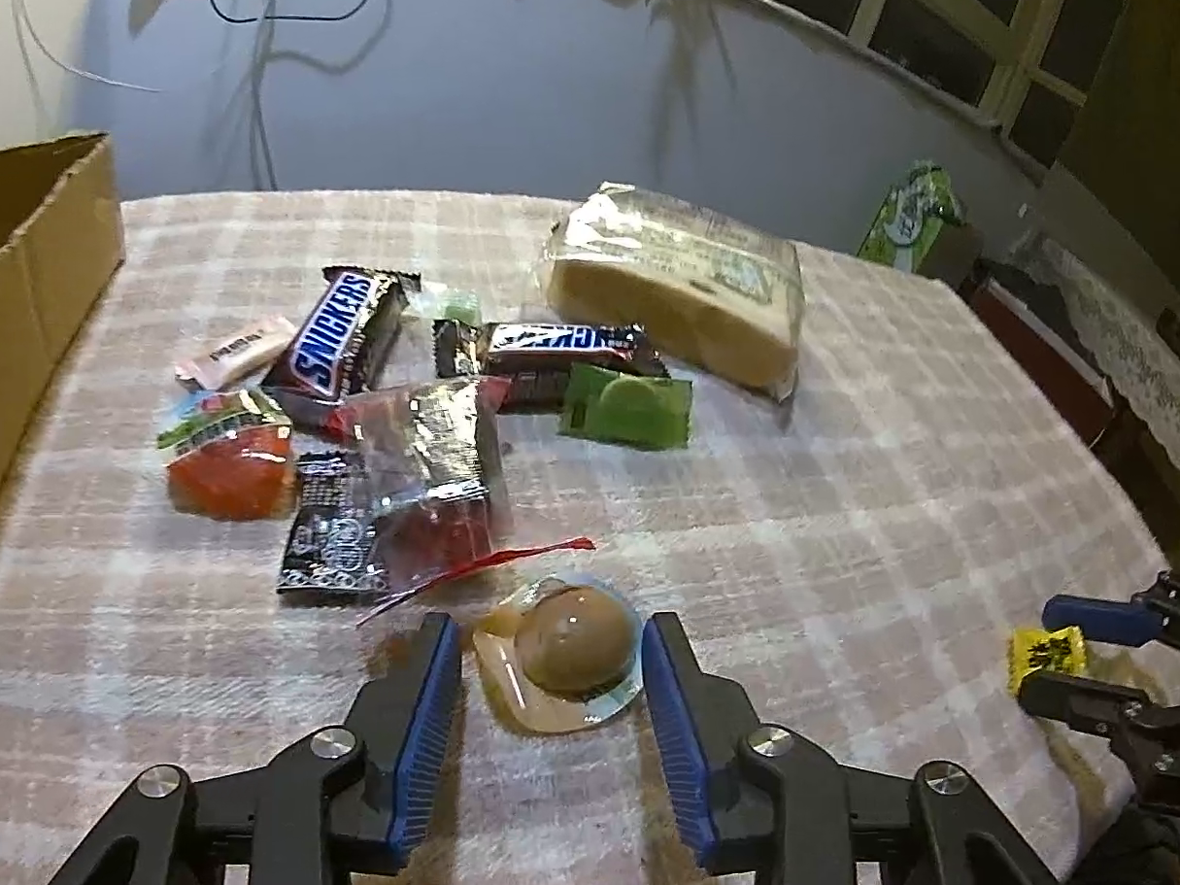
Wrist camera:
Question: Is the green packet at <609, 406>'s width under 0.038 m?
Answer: Yep

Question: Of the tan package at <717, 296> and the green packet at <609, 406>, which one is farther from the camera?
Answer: the tan package

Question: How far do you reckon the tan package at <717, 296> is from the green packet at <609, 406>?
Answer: It comes to 78 mm.

